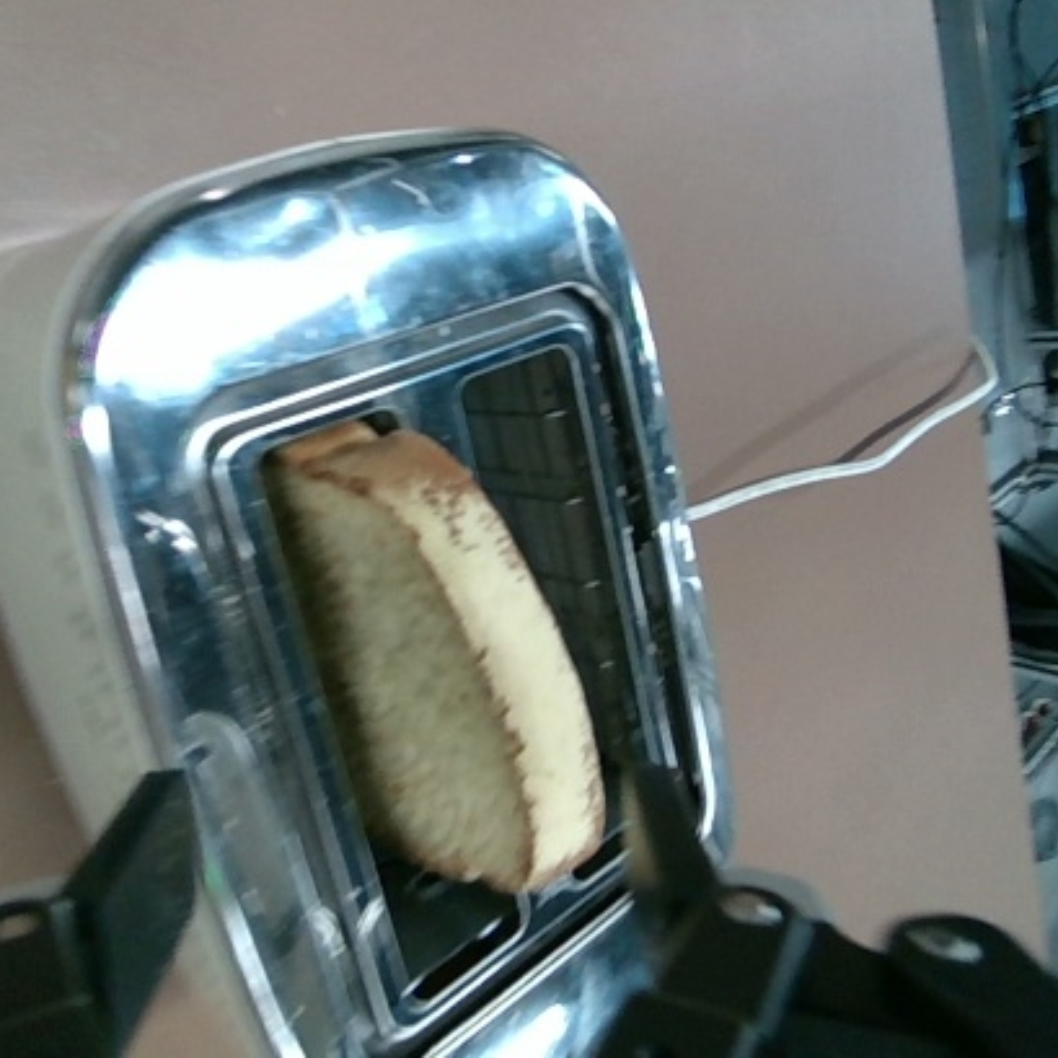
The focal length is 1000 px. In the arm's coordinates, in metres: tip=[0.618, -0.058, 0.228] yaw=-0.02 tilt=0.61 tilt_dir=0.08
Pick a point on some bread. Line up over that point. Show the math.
Bread: at (433, 671)
Where the gripper would land: (278, 719)
Error right in the image ≈ 0.022 m
Error up in the image ≈ 0.012 m
Image right, in the arm's axes = (cos(yaw), sin(yaw)) = (cos(-0.02), sin(-0.02)) = (1.000, -0.020)
Image up, in the arm's axes = (-sin(yaw), cos(yaw)) = (0.020, 1.000)
Move = error right * image right + error up * image up = 0.022 * (1.000, -0.020) + 0.012 * (0.020, 1.000) = (0.022, 0.012) m
Goal = tip + move = (0.618, -0.058) + (0.022, 0.012) = (0.640, -0.046) m
Distance to move = sqrt(0.022^2 + 0.012^2) = 0.025 m
Lined up already (within 0.02 m)? 0.025 >= 0.02, so no
